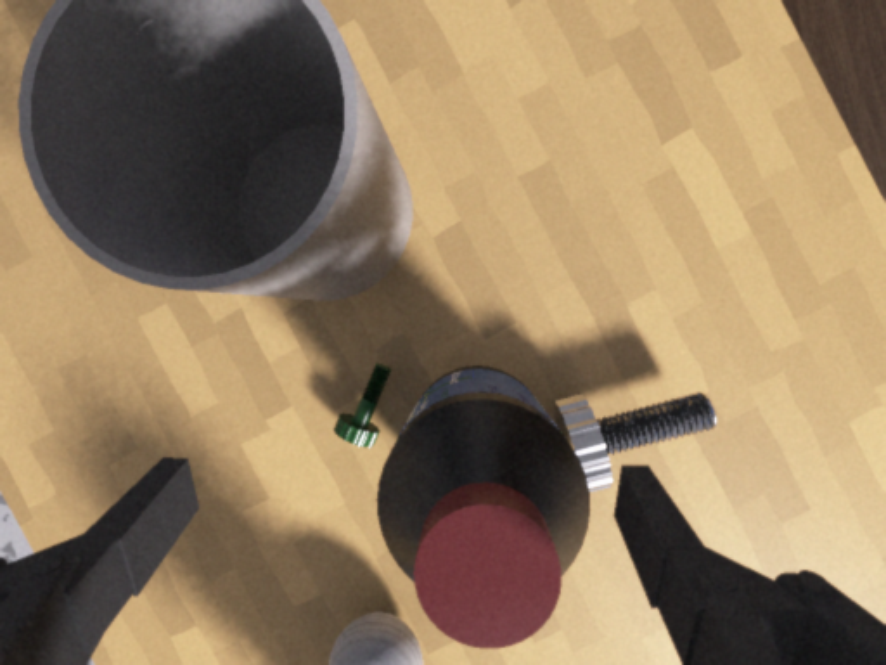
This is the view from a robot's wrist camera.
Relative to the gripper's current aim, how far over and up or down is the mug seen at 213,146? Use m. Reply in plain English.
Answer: Before approaching the mug seen at 213,146, the arm must first move 0.081 metres to the left and 0.078 metres up.
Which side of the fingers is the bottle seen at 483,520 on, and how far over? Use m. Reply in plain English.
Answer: Measured left/right from the fingertips, the bottle seen at 483,520 sits 0.019 metres to the right.
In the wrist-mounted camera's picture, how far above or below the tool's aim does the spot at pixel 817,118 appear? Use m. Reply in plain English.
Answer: Aligning the fingers with the spot at pixel 817,118, as seen in the wrist camera, takes a vertical move of 0.088 metres up.
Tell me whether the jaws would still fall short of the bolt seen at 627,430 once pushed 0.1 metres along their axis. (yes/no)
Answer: No.
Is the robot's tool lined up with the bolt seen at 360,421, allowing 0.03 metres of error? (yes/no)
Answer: No.
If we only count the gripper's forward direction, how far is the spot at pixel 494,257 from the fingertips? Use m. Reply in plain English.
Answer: Looking down the gripper's axis, the fingertips are behind the spot at pixel 494,257 by 0.118 metres.
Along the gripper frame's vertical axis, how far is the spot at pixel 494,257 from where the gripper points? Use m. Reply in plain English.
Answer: To bring the jaws onto the spot at pixel 494,257 vertically in the wrist view, the gripper should travel 0.031 metres up.
